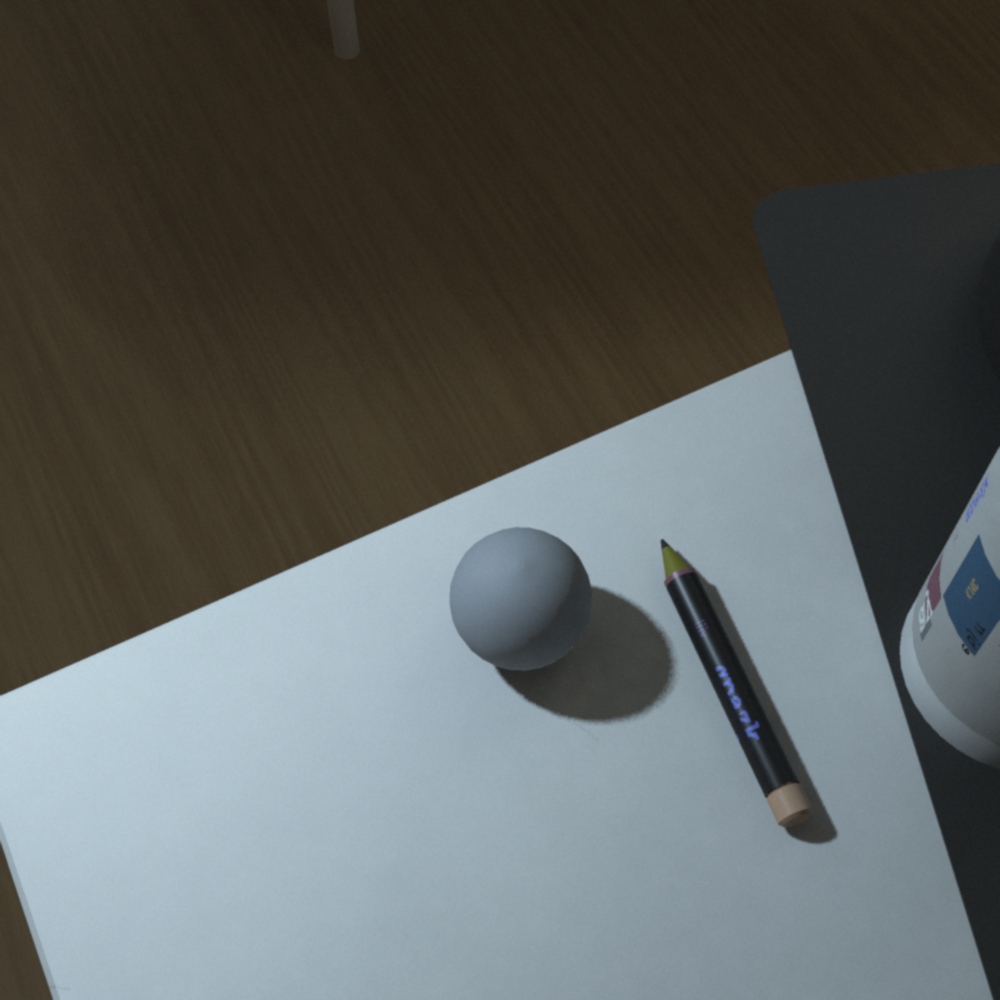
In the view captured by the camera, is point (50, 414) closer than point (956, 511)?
No

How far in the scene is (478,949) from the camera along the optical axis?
0.37 m

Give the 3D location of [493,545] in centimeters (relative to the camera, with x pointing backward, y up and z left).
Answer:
(-38.8, -1.2, 0.2)

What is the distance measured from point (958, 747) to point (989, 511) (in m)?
0.09

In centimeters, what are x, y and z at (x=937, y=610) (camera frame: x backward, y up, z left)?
(-37.2, -2.9, -11.4)

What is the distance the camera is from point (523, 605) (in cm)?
37.9

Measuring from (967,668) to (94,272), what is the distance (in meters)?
1.23

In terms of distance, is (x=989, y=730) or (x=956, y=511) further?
(x=956, y=511)

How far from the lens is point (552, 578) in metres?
0.38

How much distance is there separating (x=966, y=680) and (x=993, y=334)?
132mm

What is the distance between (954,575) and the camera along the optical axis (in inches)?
14.06

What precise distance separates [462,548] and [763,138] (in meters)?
1.20

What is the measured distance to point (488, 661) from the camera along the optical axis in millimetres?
394

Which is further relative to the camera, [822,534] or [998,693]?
[822,534]

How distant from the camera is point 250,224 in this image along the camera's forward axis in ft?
4.81

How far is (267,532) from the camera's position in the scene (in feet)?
4.22

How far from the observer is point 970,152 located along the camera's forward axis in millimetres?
1504
